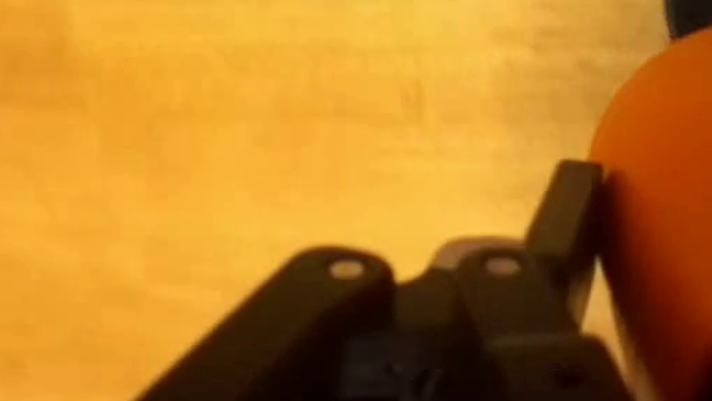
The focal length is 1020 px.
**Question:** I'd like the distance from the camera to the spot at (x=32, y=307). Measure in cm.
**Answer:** Close to 49.9 cm.

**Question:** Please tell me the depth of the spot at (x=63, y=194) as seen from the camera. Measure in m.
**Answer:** I'd estimate 0.468 m.

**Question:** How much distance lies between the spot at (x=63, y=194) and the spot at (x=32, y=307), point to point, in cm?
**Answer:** Around 6.5 cm.

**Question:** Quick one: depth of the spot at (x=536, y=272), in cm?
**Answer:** The spot at (x=536, y=272) sits about 12.5 cm away.

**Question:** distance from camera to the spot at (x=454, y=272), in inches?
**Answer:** I'd say 5.3 in.

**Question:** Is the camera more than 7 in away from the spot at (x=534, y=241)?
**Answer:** no

